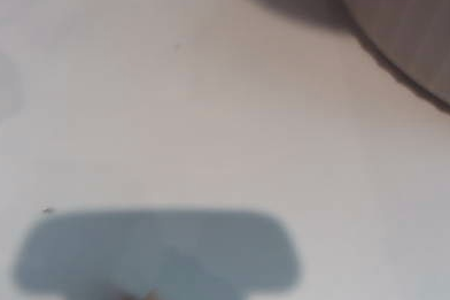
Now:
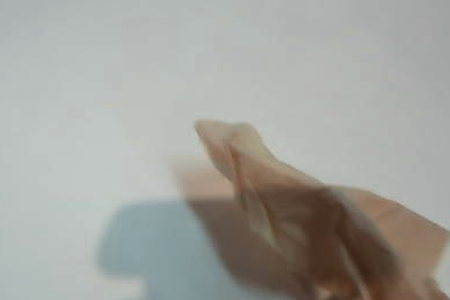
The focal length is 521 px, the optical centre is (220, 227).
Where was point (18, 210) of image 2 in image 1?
out of view
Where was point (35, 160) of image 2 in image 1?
out of view
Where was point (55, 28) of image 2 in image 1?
out of view
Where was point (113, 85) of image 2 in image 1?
out of view
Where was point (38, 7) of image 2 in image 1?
out of view
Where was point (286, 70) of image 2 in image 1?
out of view
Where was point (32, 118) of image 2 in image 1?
out of view
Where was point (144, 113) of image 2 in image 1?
out of view
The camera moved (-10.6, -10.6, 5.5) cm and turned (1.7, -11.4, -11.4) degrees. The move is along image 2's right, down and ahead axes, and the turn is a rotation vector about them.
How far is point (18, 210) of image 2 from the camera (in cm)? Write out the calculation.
Match in image 1: out of view, so can't triangulate
Estimated depth ~ 18.3 cm
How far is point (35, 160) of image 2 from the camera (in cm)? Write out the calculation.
Match in image 1: out of view, so can't triangulate
Estimated depth ~ 18.9 cm
